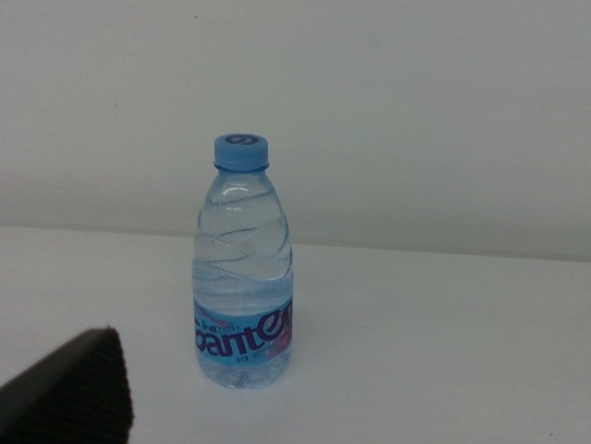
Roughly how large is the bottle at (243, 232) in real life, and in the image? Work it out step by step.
Physical span ≈ 16.4 cm
Opposite edges: (243, 134), (243, 386)
Span in the image = 386 - 134 = 252 px
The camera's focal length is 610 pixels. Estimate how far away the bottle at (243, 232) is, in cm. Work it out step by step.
Distance = focal length × physical span / span in the image = 610 × 16.4 / 252 = 39.7 cm
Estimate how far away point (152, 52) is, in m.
0.582
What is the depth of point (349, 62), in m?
0.581
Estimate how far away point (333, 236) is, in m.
0.661
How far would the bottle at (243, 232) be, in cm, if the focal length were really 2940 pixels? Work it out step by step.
Distance = focal length × physical span / span in the image = 2940 × 16.4 / 252 = 191.3 cm
